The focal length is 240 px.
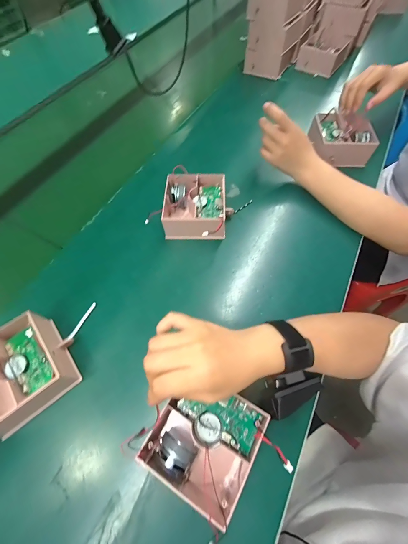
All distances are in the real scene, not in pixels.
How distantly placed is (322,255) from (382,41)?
90.7 centimetres

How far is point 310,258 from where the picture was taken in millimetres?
378

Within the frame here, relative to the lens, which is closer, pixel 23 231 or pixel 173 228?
pixel 173 228

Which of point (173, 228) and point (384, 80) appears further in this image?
point (384, 80)

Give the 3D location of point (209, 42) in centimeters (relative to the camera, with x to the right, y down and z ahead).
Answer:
(2.7, -109.3, 112.1)

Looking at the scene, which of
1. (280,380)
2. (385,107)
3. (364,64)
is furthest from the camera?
(364,64)

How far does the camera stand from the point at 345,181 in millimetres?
392

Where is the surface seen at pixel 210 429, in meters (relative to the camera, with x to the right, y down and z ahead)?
(0.006, 0.166, 0.248)

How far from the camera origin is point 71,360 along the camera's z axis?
1.021ft

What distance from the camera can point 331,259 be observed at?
0.373 m

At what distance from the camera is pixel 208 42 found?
1.120 meters

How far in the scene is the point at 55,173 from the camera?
1.719 ft

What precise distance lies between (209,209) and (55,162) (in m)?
0.387

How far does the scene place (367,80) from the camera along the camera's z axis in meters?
0.424

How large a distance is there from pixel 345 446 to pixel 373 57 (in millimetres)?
1143

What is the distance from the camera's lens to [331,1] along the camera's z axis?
0.592 m

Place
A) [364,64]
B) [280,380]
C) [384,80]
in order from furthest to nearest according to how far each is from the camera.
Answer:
[364,64], [384,80], [280,380]

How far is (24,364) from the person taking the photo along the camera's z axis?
0.281 metres

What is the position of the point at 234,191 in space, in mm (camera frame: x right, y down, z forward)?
(59, -154, 450)

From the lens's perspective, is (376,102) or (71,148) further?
(71,148)

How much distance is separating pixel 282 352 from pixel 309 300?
153 mm

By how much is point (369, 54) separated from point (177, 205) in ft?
3.152

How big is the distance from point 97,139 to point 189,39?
948 millimetres
